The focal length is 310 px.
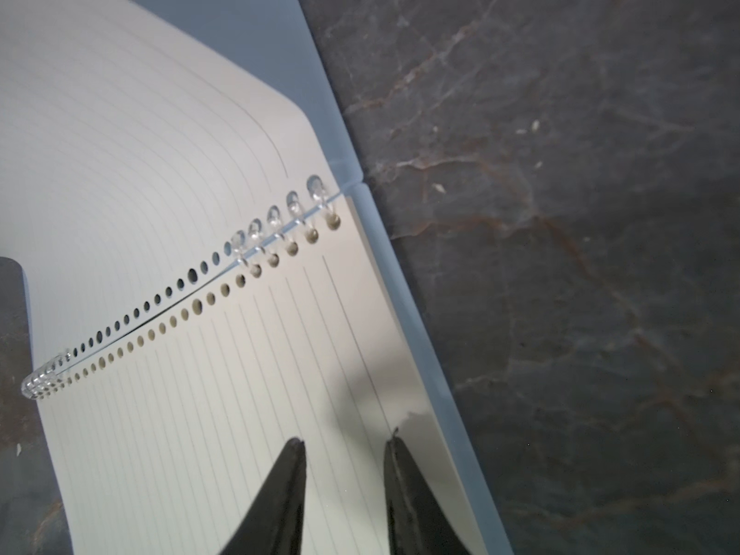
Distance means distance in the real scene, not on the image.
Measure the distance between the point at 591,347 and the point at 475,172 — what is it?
5.2 cm

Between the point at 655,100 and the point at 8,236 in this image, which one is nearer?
the point at 655,100

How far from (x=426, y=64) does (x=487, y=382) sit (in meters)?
0.09

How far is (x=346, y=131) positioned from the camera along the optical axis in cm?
10.5

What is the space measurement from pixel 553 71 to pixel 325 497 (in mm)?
142

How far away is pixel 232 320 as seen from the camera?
4.70 inches

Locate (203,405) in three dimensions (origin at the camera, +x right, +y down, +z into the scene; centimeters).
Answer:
(-7.3, 5.2, 12.9)

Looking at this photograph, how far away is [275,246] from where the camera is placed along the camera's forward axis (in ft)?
0.36

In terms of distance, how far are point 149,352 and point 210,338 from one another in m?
0.04

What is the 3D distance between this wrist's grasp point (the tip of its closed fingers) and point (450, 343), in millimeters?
45

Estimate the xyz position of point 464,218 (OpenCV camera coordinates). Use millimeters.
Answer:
(27, -16, 94)

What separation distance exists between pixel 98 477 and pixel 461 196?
238 millimetres

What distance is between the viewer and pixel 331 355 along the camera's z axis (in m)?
0.11

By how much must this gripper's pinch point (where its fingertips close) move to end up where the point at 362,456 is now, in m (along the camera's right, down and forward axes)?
(0.005, 0.006, 0.010)

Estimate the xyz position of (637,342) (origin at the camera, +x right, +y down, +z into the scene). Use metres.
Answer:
(0.064, 0.014, 0.081)

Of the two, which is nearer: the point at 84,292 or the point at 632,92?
the point at 632,92

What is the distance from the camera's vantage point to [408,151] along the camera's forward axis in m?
0.10

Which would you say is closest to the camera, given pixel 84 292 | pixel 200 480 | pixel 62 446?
pixel 200 480

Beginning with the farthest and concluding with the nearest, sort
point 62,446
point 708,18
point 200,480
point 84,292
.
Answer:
point 62,446 > point 84,292 > point 200,480 > point 708,18

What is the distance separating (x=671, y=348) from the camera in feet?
0.26

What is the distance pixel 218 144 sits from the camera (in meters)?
0.11

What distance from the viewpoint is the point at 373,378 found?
0.333ft

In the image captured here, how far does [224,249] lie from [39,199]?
163mm

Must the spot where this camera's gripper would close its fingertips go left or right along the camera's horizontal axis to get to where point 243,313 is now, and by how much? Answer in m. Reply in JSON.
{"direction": "left", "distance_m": 0.042}

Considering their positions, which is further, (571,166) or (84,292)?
(84,292)

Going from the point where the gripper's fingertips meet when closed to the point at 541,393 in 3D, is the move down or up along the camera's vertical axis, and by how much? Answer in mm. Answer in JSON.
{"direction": "up", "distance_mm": 21}

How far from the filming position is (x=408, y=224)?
0.10 metres
